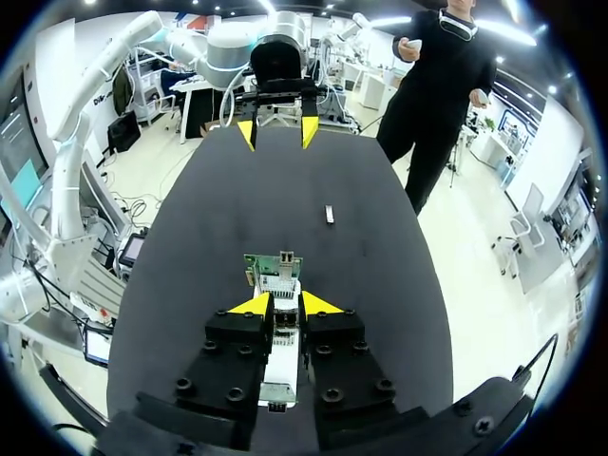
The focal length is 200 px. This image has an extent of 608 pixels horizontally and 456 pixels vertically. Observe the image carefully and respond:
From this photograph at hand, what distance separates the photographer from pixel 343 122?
7.795 ft

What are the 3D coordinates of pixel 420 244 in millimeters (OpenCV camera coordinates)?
(301, 53, 406)

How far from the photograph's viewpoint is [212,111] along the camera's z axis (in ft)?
6.454

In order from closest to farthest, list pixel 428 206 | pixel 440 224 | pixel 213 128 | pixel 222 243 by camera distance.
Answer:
pixel 222 243, pixel 213 128, pixel 440 224, pixel 428 206

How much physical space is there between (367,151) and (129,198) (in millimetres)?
2084

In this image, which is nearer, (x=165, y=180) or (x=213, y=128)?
(x=213, y=128)

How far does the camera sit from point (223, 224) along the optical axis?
423 mm

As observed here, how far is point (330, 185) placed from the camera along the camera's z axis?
0.516 meters

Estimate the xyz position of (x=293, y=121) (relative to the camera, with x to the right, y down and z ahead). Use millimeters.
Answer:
(0, -1305, 2367)

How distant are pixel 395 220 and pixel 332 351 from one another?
45.3cm

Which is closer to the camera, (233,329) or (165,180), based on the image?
(233,329)

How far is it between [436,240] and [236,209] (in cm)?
165.4

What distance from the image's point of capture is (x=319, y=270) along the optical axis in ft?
1.197

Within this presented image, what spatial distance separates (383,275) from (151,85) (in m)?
4.153

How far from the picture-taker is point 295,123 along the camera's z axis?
232.9 centimetres

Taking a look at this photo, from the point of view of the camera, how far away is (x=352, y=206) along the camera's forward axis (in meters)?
0.472

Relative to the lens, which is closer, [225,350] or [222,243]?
[225,350]

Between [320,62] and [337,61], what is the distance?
3.205m

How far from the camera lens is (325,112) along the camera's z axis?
2.272m

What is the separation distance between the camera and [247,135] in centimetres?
23.3

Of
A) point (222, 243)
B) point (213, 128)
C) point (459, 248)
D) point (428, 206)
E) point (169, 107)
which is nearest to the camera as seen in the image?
point (222, 243)

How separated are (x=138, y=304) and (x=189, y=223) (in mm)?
220

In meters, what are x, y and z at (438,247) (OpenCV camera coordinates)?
(1.209, 0.211, 1.347)
